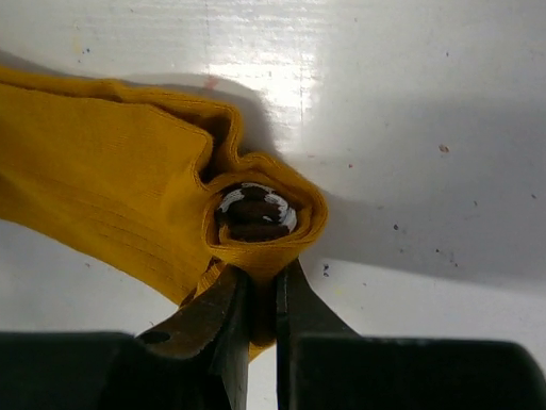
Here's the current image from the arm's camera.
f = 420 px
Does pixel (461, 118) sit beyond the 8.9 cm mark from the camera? Yes
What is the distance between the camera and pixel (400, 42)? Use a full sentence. The range from the camera to pixel (400, 42) is 10.8 cm.
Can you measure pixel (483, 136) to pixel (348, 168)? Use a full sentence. As the crow flies, pixel (483, 136) to pixel (348, 168) is 4.0 cm.
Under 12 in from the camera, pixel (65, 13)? Yes
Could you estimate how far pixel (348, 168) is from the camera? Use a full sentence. Seen from the camera, pixel (348, 168) lies at a depth of 13.3 cm.
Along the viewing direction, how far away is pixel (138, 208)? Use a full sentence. The range from the camera to pixel (138, 208) is 16.0 cm.
